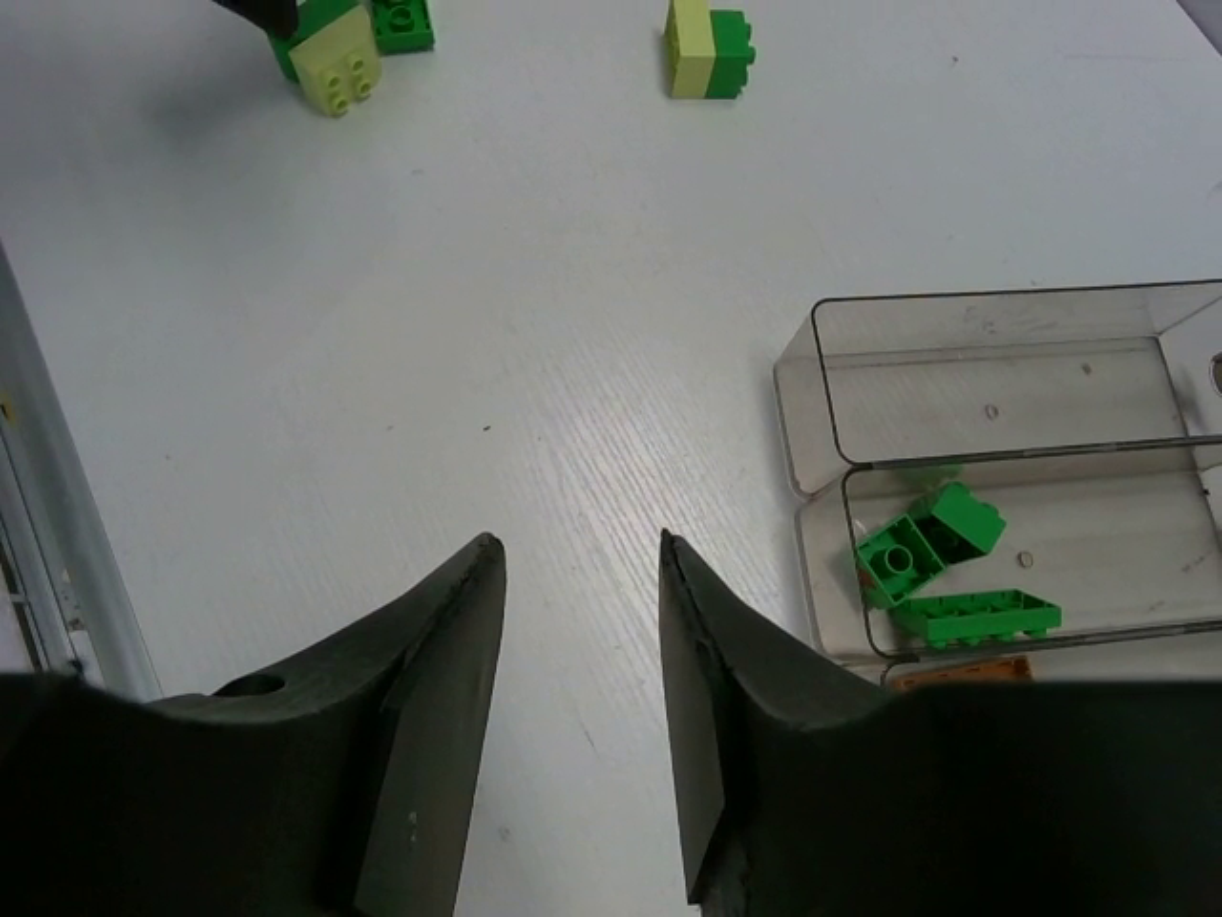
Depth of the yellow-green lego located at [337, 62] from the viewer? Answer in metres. 0.380
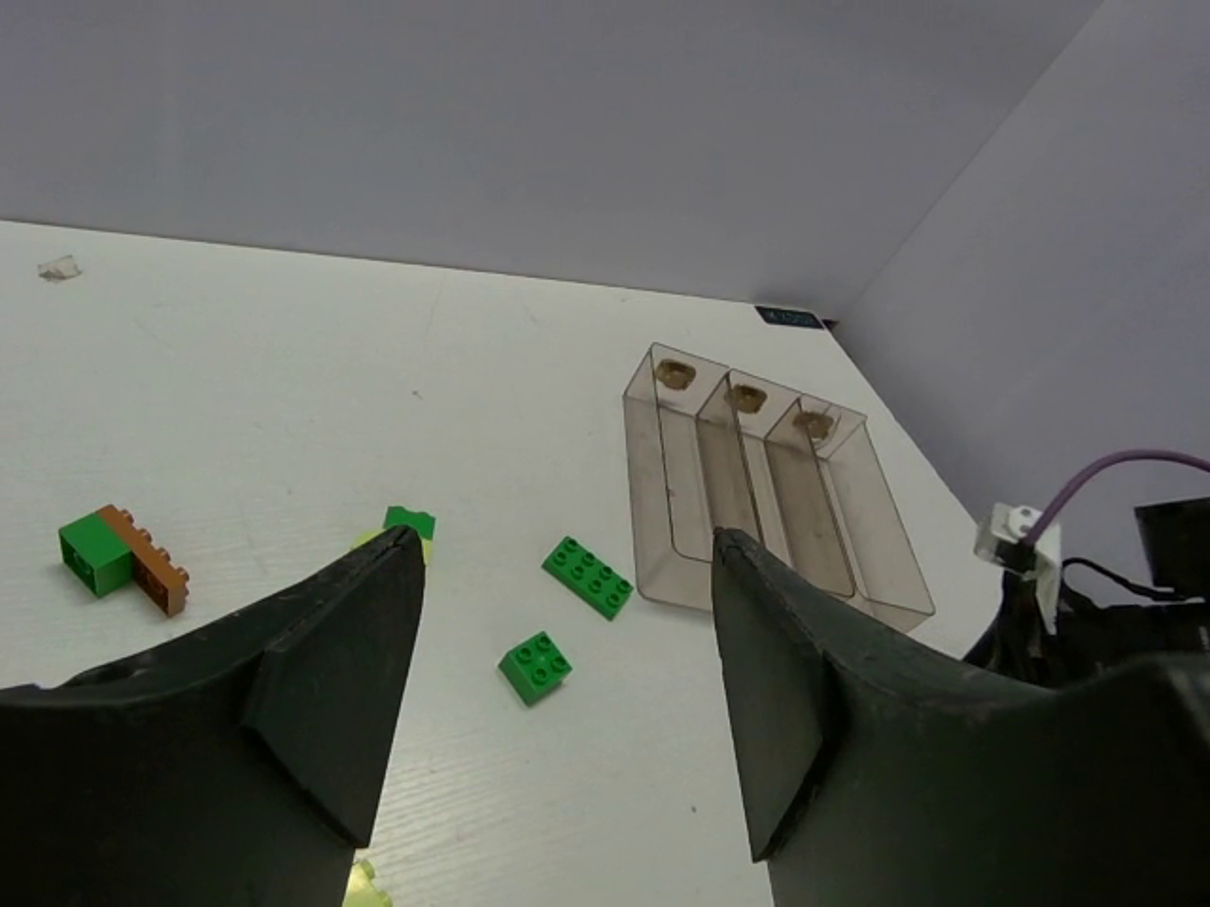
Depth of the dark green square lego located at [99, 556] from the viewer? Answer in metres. 0.384
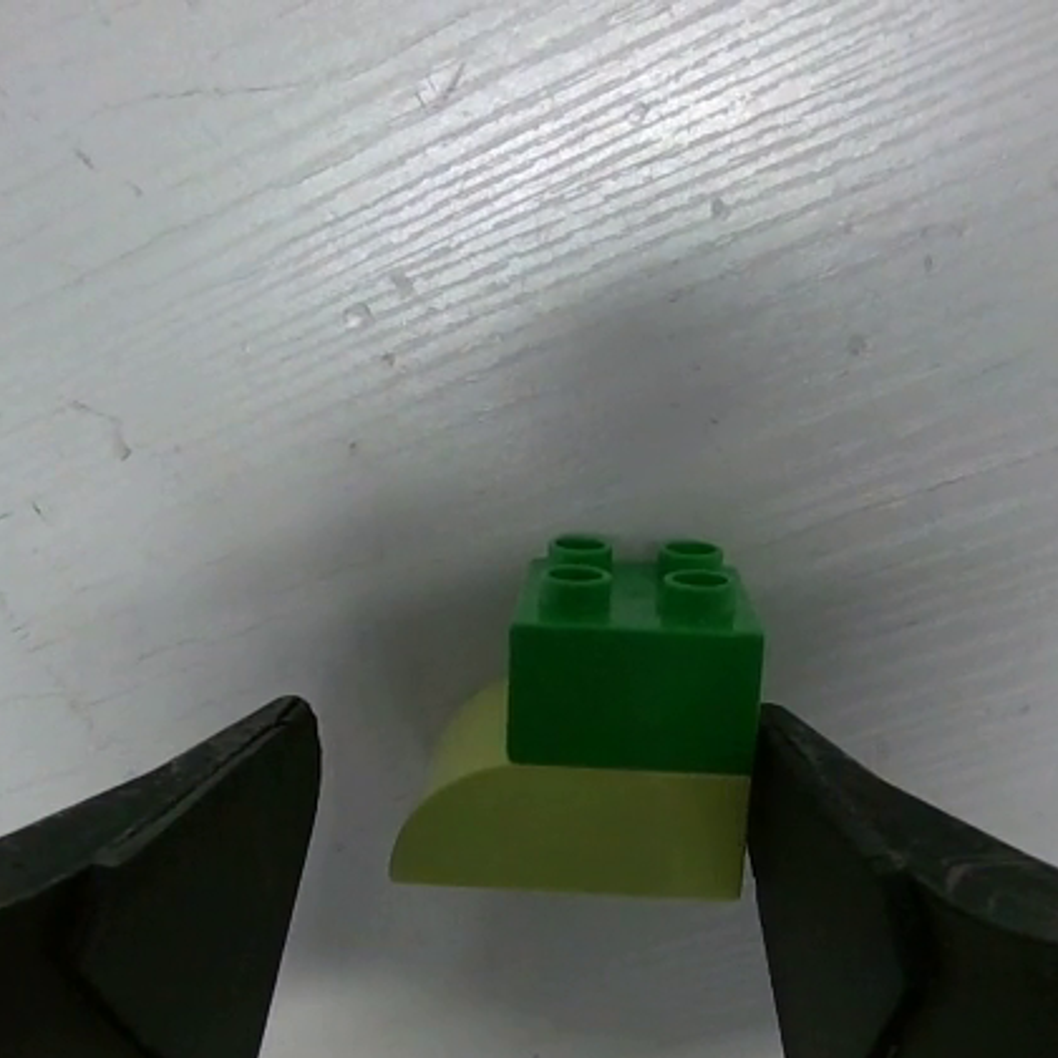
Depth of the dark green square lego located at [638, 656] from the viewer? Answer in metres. 0.121
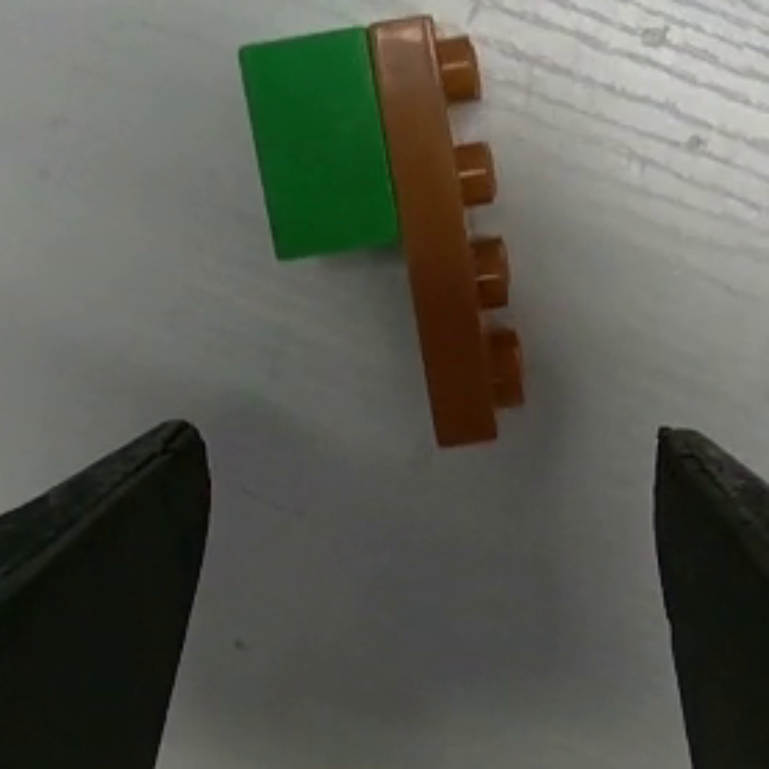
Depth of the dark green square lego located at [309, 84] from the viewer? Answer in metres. 0.158
